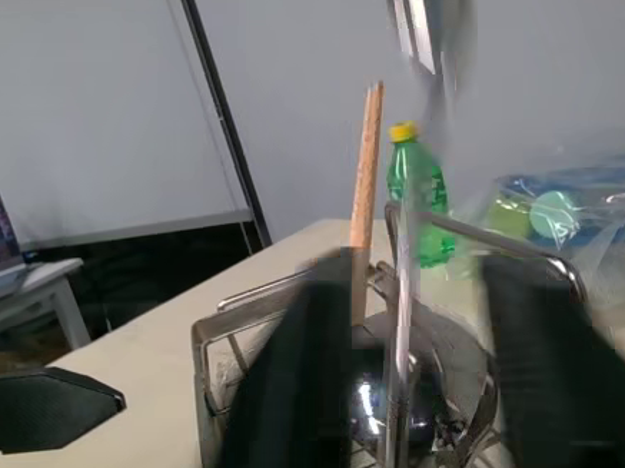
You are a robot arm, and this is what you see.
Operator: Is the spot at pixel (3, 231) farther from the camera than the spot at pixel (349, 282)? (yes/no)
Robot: Yes.
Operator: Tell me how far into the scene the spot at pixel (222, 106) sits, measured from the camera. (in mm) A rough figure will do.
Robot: 1140
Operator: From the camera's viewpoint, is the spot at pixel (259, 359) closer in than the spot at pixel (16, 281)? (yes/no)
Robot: Yes.
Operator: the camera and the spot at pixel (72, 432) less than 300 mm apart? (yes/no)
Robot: Yes.
